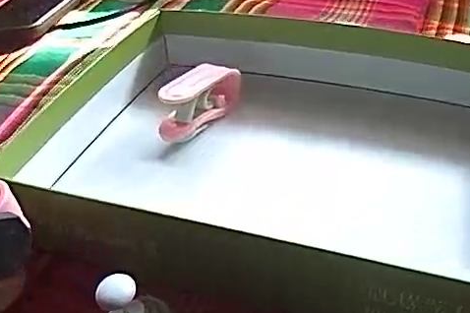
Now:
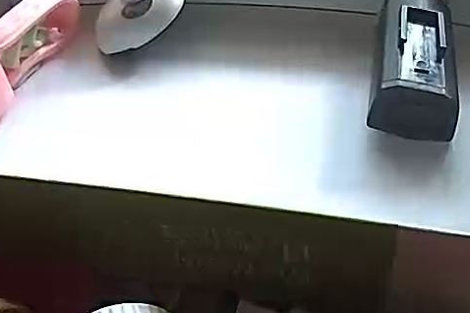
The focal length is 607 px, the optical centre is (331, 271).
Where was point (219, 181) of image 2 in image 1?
[381, 246]
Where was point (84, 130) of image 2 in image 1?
[261, 188]
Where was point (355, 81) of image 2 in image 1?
out of view
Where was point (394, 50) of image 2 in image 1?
out of view
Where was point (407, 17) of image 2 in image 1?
out of view
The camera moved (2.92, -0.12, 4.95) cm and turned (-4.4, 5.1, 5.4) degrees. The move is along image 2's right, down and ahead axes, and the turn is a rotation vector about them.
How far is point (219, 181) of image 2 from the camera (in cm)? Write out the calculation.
Same point in image 1: (381, 246)
Lens distortion: small
Without the rotation = (381, 246) rotated by (4.4, -5.1, -5.4) degrees = (322, 197)
Disparity in x = 322 - 219 = 103 px
Pixels from centre = 322 - 331 = -9 px
Depth = (focal length * move right - pixels from centre * move ahead) / disparity = (607 * 2.92 - (-9) * 4.95) / 103 = (1772.44 - (-44.55)) / 103 = 1816.99 / 103 = 17.6 cm
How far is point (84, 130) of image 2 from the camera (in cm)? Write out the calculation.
Same point in image 1: (261, 188)
Lens distortion: too large to triangulate
Depth by eye ≈ 18.7 cm
